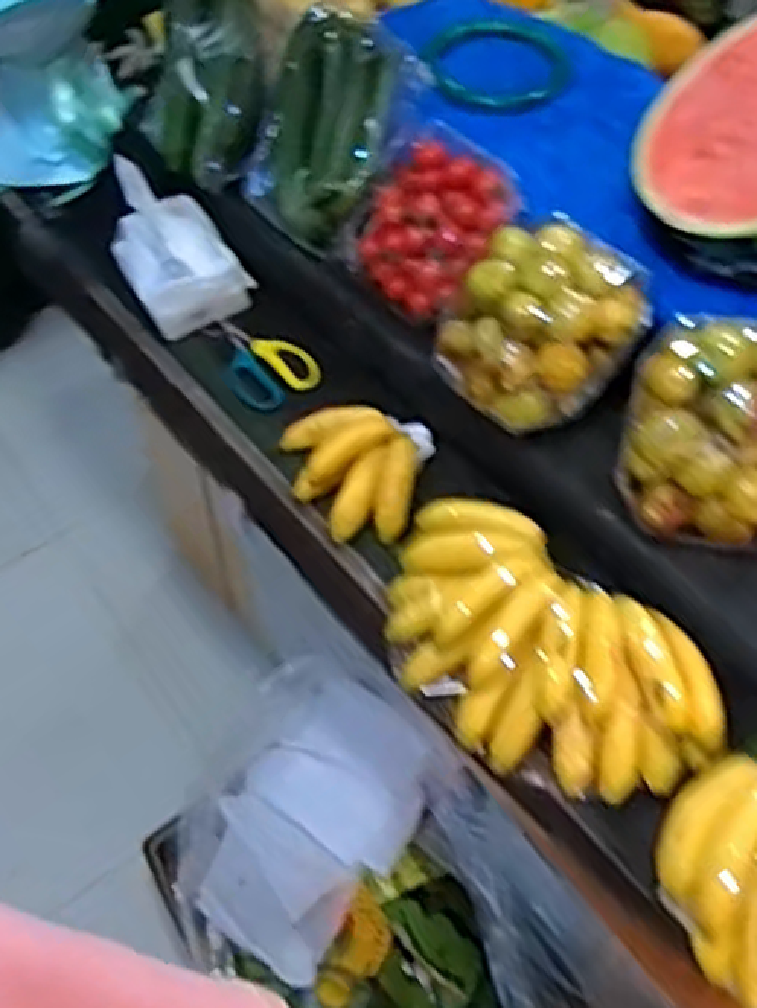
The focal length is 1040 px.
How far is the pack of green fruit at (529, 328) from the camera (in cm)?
81.0
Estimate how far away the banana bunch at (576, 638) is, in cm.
74.0
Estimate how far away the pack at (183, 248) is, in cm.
104.3
